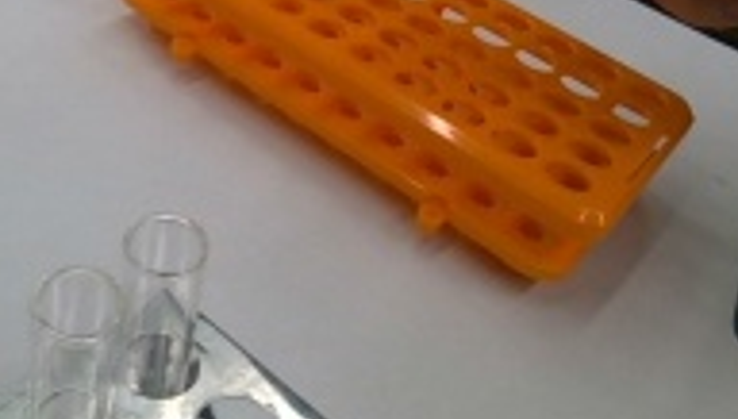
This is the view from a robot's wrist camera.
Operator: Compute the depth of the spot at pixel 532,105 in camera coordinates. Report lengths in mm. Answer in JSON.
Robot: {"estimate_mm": 345}
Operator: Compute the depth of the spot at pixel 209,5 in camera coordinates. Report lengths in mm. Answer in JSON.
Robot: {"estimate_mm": 351}
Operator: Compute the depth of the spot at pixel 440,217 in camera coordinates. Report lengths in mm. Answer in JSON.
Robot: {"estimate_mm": 327}
